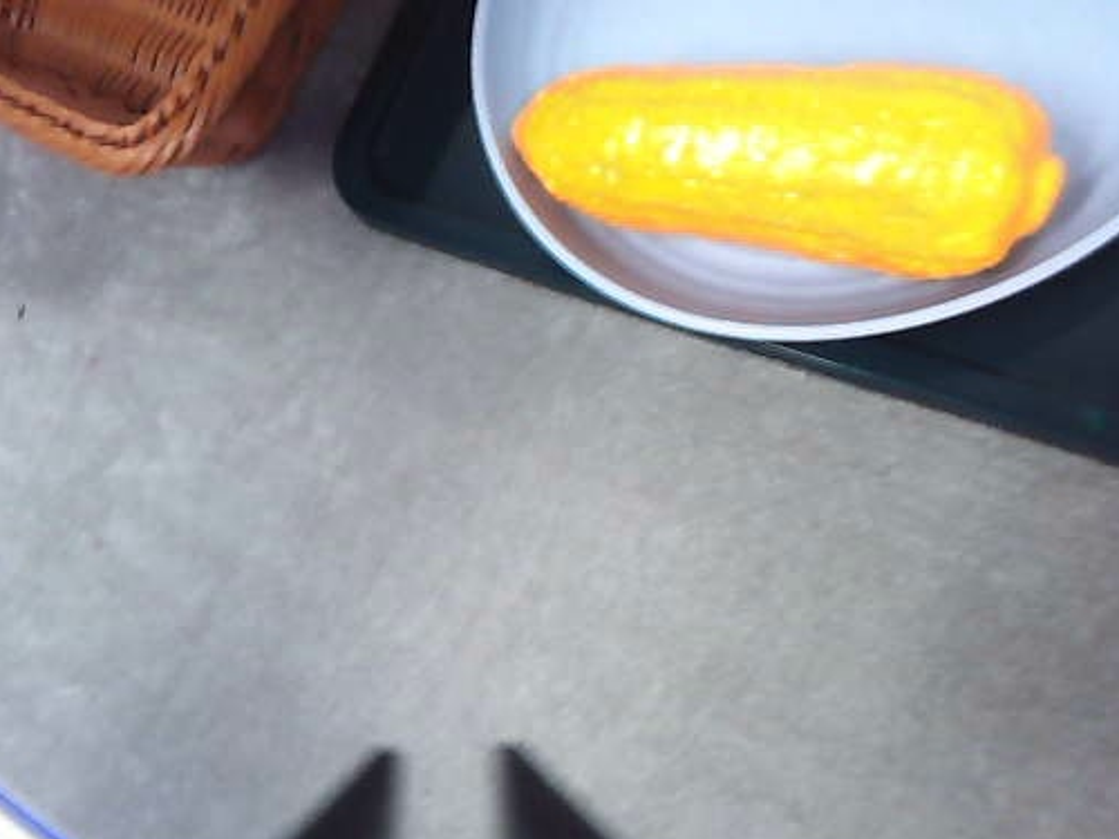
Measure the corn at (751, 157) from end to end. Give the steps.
Real span ≈ 13.5 cm
Edge pixels: (516, 138), (1063, 184)
Apparent span = √((1063 − 516)² + (184 − 138)²) = 549 px
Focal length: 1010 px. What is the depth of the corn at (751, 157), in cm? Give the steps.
Distance = focal length × real span / apparent span = 1010 × 13.5 / 549 = 24.8 cm
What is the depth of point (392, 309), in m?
0.328
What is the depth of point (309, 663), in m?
0.315
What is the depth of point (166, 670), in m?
0.335
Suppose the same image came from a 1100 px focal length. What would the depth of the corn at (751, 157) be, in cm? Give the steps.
Distance = focal length × real span / apparent span = 1100 × 13.5 / 549 = 27.0 cm
